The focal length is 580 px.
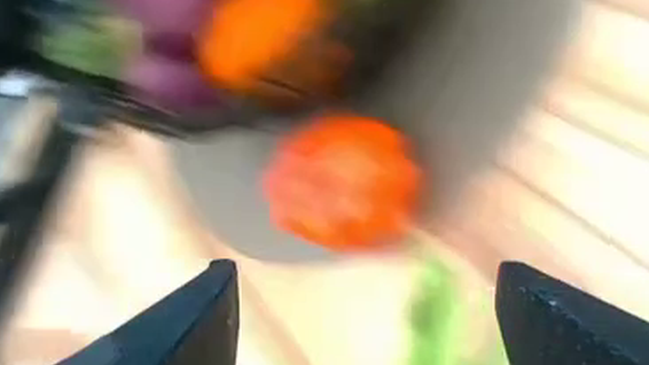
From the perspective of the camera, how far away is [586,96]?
0.281 m

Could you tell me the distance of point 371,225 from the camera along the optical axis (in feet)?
0.981

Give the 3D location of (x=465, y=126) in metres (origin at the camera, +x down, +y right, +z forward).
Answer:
(-0.031, 0.078, 0.320)

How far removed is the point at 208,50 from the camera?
0.296 meters

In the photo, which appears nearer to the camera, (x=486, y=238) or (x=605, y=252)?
(x=605, y=252)

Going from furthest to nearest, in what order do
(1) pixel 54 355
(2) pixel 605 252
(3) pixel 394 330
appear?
(1) pixel 54 355
(3) pixel 394 330
(2) pixel 605 252

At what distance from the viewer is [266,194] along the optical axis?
1.357ft

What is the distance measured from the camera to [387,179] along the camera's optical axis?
0.295m

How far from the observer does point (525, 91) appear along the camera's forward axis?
0.301 meters

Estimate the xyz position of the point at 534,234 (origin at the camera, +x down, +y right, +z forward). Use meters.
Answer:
(0.026, 0.104, 0.284)

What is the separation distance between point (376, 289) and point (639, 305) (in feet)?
0.456

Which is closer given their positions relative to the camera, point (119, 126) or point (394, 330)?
point (394, 330)

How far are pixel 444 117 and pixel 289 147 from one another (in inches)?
3.54

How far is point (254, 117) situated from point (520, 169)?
0.508ft

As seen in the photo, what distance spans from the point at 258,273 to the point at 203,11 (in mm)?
194

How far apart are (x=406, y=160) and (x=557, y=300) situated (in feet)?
0.718

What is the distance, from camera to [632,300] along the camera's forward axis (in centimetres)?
25.0

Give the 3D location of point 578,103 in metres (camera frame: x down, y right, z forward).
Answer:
(-0.039, 0.125, 0.283)

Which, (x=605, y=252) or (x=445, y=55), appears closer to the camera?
(x=605, y=252)

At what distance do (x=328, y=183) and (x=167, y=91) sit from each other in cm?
10.1

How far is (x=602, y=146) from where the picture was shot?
0.271 m

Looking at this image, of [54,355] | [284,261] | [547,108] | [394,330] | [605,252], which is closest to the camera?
[605,252]

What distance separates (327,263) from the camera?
1.203 ft
